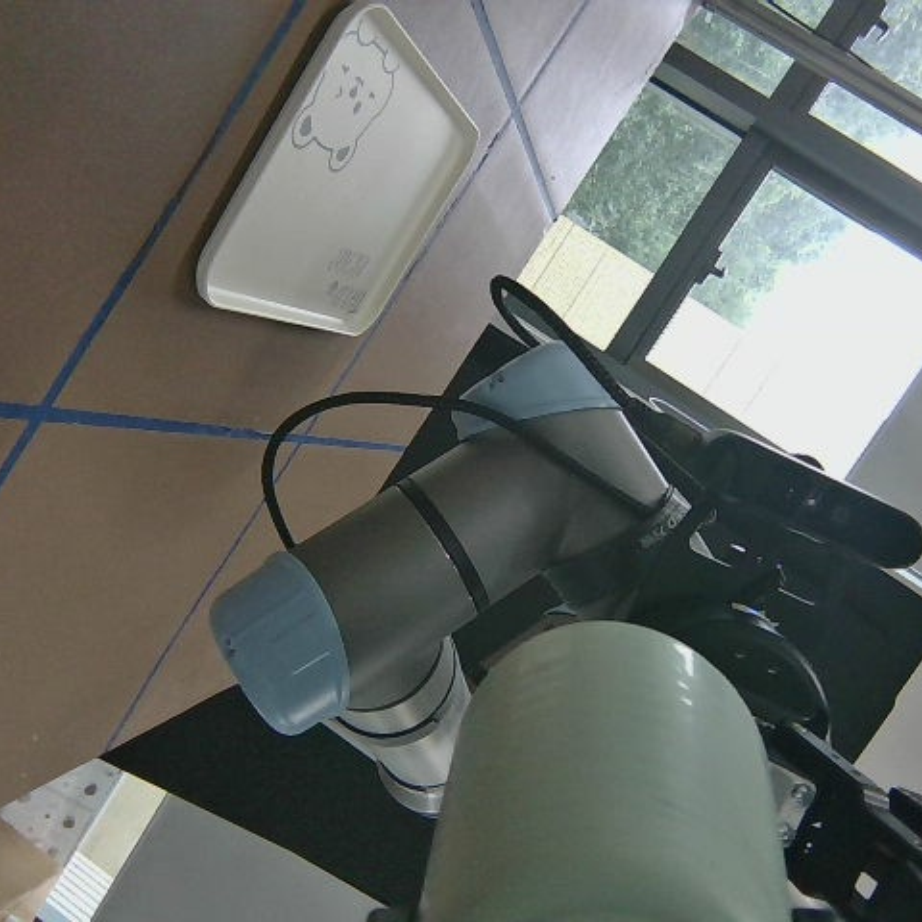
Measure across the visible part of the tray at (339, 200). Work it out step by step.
True size ≈ 22.2 cm
Edge pixels: (273, 317), (421, 57)
Size in the image = √((421 − 273)² + (317 − 57)²) = 299 px
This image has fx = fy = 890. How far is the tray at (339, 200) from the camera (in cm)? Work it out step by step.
Depth = focal length × true size ÷ size in the image = 890 × 22.2 ÷ 299 = 66.1 cm
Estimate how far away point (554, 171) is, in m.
1.134
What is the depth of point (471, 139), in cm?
81.3
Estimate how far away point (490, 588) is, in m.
0.443
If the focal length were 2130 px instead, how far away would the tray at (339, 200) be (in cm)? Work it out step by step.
Depth = focal length × true size ÷ size in the image = 2130 × 22.2 ÷ 299 = 158.1 cm
